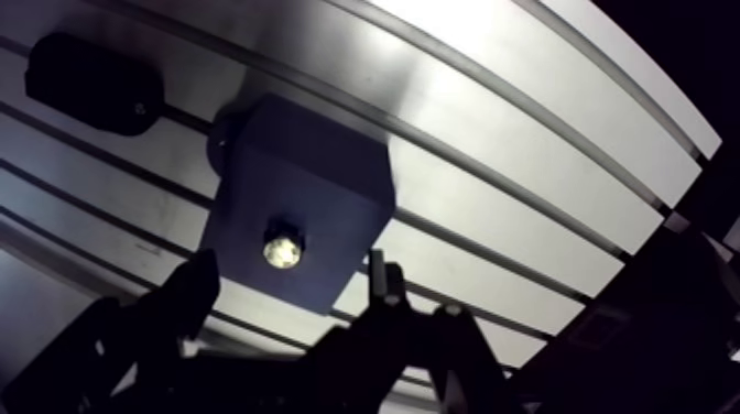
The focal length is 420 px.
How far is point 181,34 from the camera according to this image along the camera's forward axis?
20.4cm

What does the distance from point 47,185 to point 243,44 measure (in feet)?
0.64

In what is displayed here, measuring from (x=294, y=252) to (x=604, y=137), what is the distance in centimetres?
20.0

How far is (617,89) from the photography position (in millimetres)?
215

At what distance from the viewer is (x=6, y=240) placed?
27.0 cm

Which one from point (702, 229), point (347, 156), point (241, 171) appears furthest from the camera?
point (702, 229)

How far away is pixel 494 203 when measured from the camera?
0.26 m

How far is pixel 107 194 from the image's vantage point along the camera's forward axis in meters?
0.26

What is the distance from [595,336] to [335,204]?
208.5 centimetres

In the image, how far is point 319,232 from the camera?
187 millimetres

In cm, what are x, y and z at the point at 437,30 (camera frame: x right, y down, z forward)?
(3.7, -9.8, 20.2)

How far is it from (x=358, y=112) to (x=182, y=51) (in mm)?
107

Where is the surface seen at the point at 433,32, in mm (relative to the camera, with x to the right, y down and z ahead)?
(35, -96, 202)

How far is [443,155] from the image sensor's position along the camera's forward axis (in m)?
0.25

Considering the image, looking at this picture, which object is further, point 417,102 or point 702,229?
point 702,229

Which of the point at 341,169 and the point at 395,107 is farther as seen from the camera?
the point at 395,107

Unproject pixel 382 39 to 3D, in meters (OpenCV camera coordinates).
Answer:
(0.009, -0.093, 0.205)

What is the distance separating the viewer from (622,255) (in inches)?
11.54

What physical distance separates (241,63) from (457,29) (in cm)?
11.7

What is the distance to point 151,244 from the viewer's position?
0.918 ft

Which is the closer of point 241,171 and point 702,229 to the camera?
point 241,171

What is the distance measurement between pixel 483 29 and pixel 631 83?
0.11 metres

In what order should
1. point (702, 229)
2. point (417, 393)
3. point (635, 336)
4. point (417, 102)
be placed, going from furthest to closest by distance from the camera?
point (635, 336) > point (702, 229) > point (417, 393) > point (417, 102)
